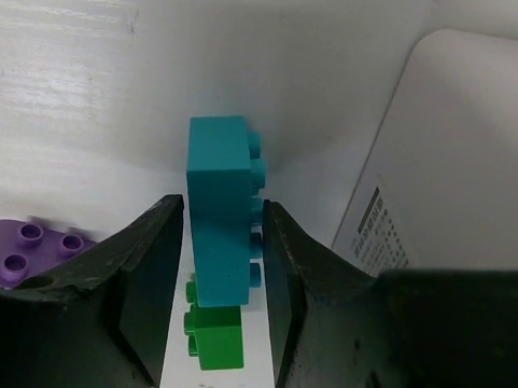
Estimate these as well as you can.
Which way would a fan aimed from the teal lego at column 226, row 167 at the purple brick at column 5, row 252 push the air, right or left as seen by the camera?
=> Left.
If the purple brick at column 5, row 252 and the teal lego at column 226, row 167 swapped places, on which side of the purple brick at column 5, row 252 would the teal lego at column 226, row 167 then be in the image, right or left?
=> Left.
